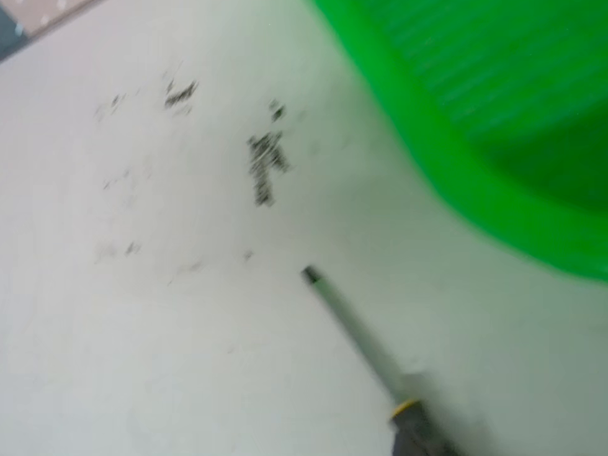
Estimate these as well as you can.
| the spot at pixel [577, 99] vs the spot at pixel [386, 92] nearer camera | The spot at pixel [386, 92] |
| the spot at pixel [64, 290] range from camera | 27 centimeters |
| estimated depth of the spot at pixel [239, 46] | 30 centimeters |
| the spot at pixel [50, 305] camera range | 27 centimeters |
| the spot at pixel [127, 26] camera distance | 34 centimeters |
